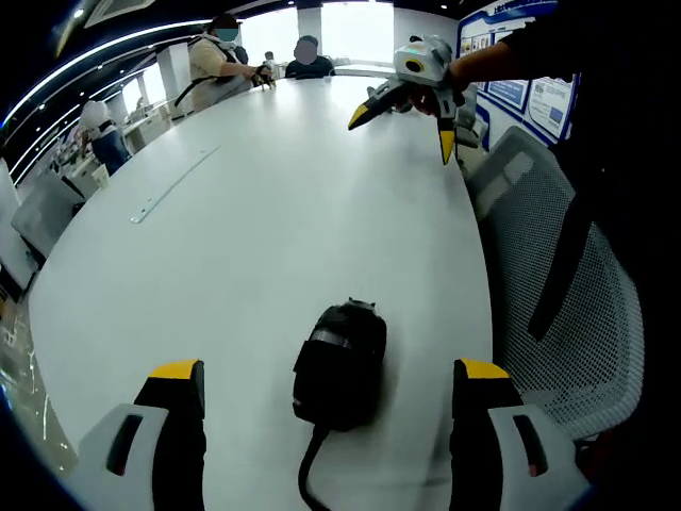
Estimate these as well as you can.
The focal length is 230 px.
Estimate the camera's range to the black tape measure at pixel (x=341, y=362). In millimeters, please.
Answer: 105 millimeters
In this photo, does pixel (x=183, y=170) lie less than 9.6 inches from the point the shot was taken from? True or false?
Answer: false
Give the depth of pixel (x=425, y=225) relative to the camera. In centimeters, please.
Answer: 29.2 centimeters
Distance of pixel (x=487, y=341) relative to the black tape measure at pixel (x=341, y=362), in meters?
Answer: 0.186 meters
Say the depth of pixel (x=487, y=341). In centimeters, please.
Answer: 19.1 centimeters
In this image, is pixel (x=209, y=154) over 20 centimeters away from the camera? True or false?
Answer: true
